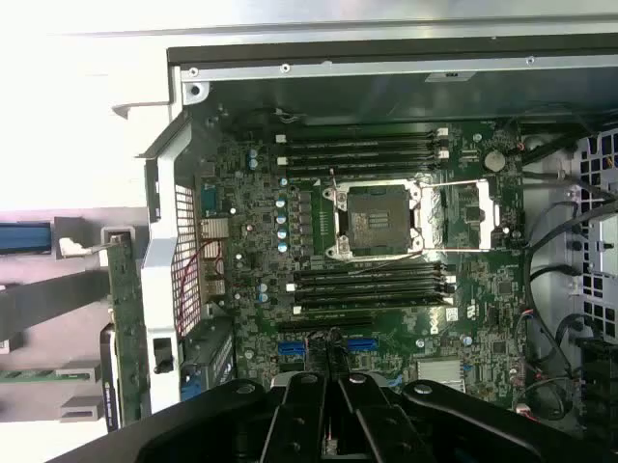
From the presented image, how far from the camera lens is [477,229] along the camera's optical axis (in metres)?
0.364

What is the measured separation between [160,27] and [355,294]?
12.45 inches

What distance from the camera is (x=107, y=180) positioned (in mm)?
368

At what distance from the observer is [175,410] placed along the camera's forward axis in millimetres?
89

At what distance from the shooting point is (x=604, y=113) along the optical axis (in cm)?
35.6

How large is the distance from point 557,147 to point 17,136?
1.738 feet

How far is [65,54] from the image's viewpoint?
36.1cm

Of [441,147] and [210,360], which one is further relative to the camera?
[441,147]

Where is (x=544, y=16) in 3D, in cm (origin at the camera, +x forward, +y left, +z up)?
(35.7, -22.4, 20.8)

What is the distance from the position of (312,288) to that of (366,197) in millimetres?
100

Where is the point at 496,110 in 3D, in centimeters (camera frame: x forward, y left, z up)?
(33.2, -16.6, 11.0)

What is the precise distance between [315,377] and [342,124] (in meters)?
0.284

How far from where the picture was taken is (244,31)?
367 mm

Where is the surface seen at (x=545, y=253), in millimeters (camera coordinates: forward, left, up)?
(379, -238, -17)

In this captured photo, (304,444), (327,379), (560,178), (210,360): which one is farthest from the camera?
(560,178)

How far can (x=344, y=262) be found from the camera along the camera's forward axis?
0.360m

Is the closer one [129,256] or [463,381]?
[129,256]

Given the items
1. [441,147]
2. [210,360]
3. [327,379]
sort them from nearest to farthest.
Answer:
[327,379] < [210,360] < [441,147]

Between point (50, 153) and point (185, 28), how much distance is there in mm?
179

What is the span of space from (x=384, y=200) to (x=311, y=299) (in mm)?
116

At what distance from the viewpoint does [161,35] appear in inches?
14.40

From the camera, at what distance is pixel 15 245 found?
28.7 cm

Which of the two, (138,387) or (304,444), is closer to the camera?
(304,444)
